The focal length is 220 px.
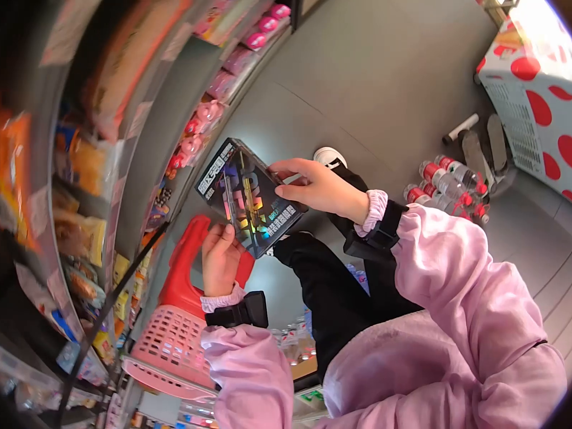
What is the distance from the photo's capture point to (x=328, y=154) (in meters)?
0.768

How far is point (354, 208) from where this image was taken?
9.65 inches

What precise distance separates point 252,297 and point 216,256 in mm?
88

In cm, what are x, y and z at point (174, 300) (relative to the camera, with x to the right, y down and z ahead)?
(-37.6, 29.3, 63.2)

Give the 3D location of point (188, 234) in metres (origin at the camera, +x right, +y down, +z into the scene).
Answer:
(-0.417, 0.088, 0.877)

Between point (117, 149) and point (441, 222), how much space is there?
44.8cm

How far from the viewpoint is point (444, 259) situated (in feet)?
0.629

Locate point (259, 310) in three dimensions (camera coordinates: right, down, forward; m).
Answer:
(-0.043, 0.157, 0.333)

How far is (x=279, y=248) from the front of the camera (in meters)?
0.934

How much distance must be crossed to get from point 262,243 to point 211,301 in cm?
12.4

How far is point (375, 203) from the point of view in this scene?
0.236m

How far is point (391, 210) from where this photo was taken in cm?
23.5

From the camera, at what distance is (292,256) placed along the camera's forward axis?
85.3cm

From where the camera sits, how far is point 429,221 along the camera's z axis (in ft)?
0.712

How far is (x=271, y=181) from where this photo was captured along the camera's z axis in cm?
30.9
